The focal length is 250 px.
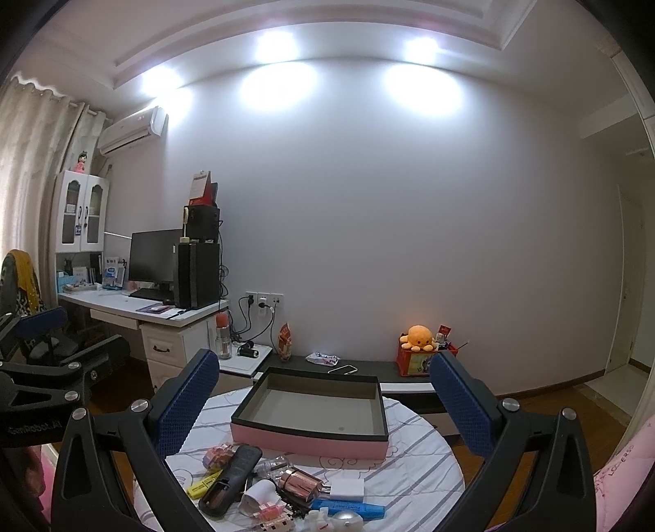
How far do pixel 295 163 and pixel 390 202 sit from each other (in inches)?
24.31

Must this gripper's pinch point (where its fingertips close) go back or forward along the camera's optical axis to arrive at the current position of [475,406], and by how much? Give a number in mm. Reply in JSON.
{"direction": "back", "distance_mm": 60}

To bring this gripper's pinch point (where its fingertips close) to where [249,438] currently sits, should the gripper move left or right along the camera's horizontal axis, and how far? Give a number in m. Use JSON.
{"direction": "left", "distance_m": 0.130}

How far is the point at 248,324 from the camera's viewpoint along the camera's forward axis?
154.5cm

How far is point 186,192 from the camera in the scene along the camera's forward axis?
151.7 cm

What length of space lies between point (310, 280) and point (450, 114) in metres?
1.484

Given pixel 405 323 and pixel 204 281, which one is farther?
pixel 405 323

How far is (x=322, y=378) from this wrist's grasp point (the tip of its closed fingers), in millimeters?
494

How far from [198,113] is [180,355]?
1.708 metres

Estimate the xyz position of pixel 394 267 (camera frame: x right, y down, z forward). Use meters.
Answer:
(0.418, -0.073, 1.429)

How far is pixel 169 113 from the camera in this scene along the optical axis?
4.864ft

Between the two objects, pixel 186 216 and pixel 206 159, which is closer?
pixel 186 216

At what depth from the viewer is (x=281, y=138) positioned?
1416 mm

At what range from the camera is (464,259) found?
137.9cm

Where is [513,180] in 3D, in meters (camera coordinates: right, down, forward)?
(1.321, -0.691, 1.278)

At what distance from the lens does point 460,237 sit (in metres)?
1.368

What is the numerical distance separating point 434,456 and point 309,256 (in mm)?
1252

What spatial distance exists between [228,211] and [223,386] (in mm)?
1053

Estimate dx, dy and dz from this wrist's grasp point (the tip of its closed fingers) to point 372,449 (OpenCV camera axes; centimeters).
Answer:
(8.3, 24.7, 22.0)

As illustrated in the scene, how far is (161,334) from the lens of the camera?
3.415 feet

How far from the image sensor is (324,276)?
4.837ft

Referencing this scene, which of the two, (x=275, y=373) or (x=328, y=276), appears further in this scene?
(x=328, y=276)

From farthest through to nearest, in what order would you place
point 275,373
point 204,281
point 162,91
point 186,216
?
point 162,91 > point 204,281 > point 186,216 > point 275,373

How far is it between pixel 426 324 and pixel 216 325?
1.220m

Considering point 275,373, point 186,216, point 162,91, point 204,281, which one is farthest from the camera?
point 162,91

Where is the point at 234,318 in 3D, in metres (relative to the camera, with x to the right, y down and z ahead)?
(-0.564, 0.246, 1.552)

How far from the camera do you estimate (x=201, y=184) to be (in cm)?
125.2
